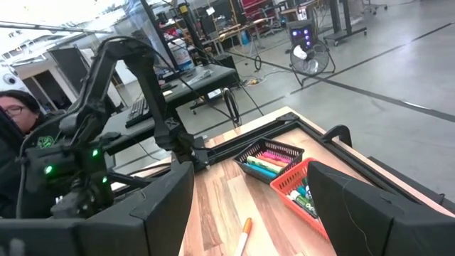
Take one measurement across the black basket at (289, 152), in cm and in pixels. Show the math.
Actual span ≈ 12.7 cm
Edges: (246, 173), (287, 144)
Apparent span = √((287 − 246)² + (173 − 144)²) = 50 px
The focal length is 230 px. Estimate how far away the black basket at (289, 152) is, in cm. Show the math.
Distance = focal length × actual span / apparent span = 230 × 12.7 / 50 = 58.4 cm
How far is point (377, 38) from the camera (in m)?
4.004
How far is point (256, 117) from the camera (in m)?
2.968
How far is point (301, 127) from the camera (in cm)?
71.0
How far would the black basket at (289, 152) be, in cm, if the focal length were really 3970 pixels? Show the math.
Distance = focal length × actual span / apparent span = 3970 × 12.7 / 50 = 1008.4 cm
